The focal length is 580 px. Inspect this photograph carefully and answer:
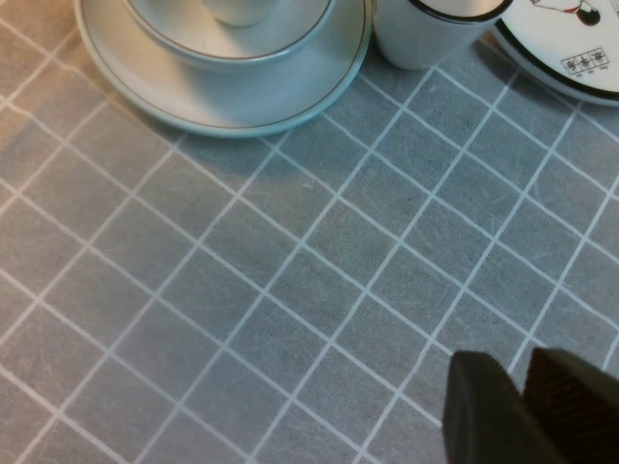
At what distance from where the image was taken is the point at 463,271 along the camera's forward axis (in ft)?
1.196

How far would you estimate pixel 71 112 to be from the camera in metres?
0.348

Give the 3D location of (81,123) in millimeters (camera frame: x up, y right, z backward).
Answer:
(64, -135, -347)

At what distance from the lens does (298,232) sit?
0.353 m

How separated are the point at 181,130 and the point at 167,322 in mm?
118

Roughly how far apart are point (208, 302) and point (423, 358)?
0.427 ft

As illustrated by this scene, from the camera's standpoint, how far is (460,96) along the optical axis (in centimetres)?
39.9

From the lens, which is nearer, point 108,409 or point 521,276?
point 108,409

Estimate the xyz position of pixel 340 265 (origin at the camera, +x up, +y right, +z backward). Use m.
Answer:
(-0.020, 0.018, -0.352)

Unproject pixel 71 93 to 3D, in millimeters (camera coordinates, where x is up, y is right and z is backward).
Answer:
(83, -143, -351)

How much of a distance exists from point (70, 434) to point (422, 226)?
0.233 m

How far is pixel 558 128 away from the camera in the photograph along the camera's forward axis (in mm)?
405

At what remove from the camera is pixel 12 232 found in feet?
1.062

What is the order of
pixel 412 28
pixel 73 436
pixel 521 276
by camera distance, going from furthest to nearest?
pixel 521 276 → pixel 412 28 → pixel 73 436

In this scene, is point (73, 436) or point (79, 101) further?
point (79, 101)

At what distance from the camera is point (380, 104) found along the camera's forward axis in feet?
1.270

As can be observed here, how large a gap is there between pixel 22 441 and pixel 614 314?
0.353 metres

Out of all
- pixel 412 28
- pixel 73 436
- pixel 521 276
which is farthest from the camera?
pixel 521 276

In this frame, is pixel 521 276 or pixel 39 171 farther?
pixel 521 276

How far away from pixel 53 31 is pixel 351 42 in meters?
0.184

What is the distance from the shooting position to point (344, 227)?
0.359 m

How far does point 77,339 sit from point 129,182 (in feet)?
0.311

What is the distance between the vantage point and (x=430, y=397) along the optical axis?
0.340 m
